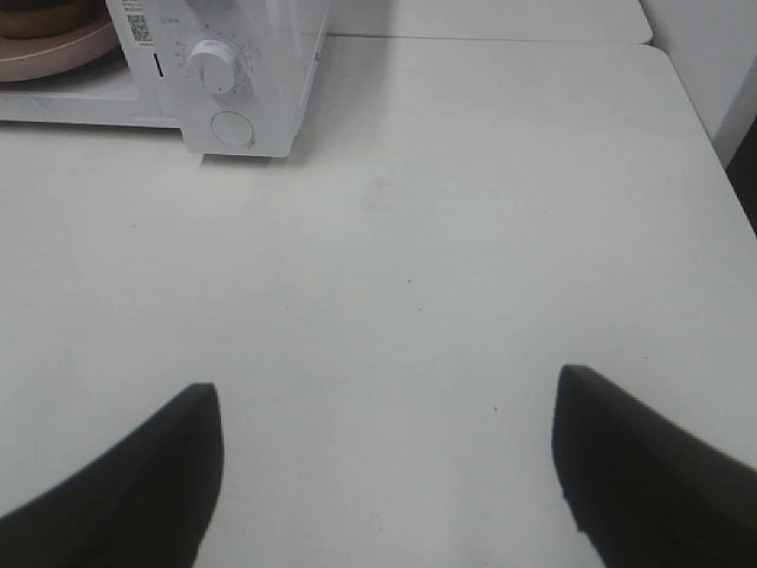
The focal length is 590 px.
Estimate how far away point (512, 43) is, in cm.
66.6
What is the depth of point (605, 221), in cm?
48.3
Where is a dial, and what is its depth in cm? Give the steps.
Location: (214, 65)
Edges: (197, 84), (233, 48)
Size in pixels = √((233 - 197)² + (84 - 48)²) = 51 px
Physical size ≈ 3.9 cm
Depth = focal length × physical size / size in pixels = 590 × 3.9 / 51 = 45.1 cm
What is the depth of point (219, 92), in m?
0.45
